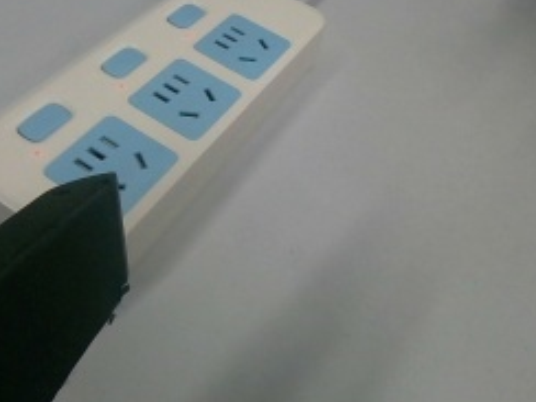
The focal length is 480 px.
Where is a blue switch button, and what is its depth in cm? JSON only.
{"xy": [47, 119], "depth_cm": 17.9}
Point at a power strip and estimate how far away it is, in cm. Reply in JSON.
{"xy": [148, 113], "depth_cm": 18.9}
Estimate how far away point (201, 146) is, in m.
0.18
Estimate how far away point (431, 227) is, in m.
0.22
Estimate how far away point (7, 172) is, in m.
0.16
